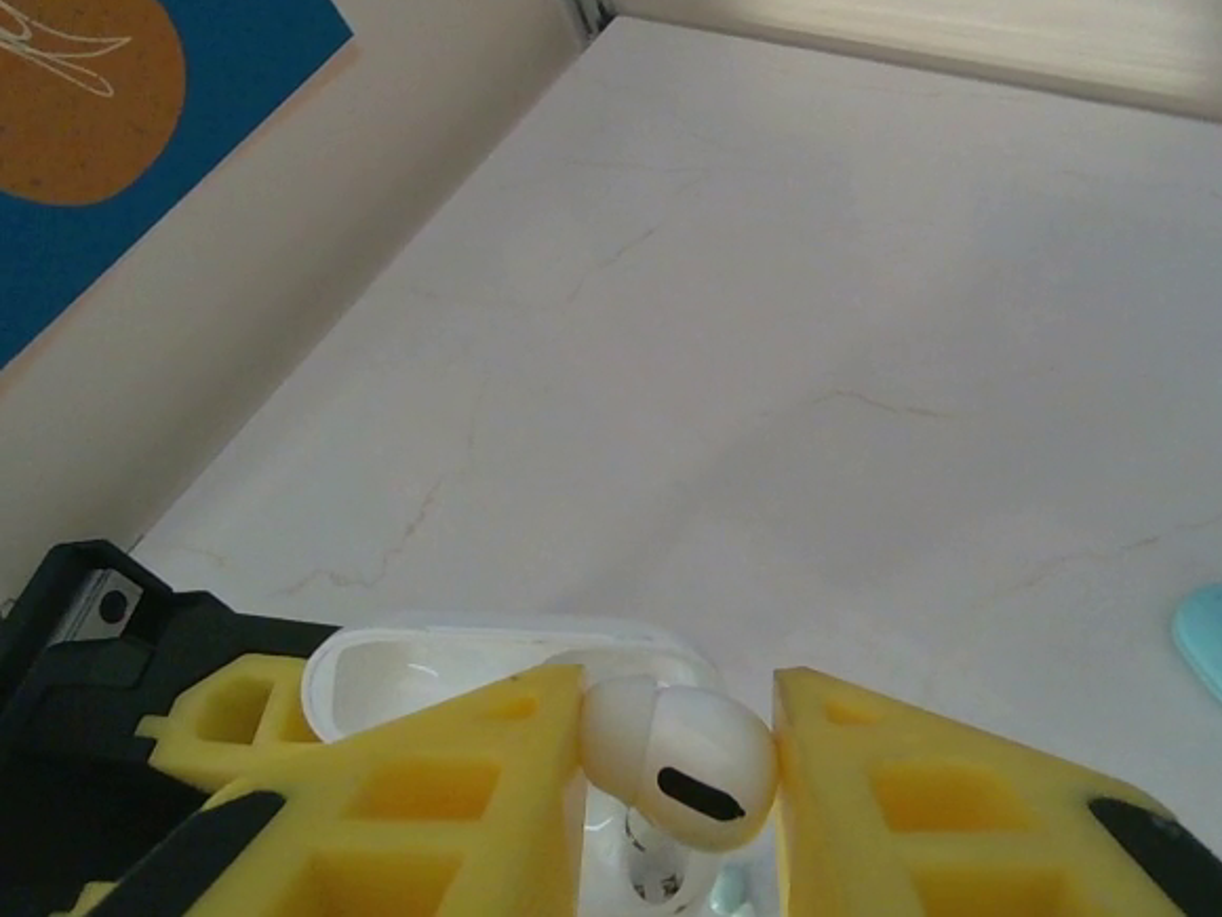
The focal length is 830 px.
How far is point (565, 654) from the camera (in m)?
0.110
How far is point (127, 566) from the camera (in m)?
0.158
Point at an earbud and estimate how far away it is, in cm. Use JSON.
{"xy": [681, 753], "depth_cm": 8.2}
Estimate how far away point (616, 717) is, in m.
0.085
